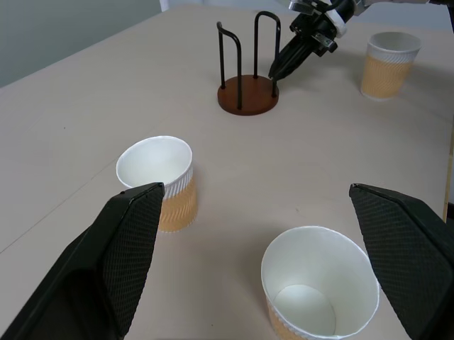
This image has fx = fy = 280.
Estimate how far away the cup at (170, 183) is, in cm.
29.5
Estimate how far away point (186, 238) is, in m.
0.293
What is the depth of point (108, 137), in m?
0.422
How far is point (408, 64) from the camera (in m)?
0.379
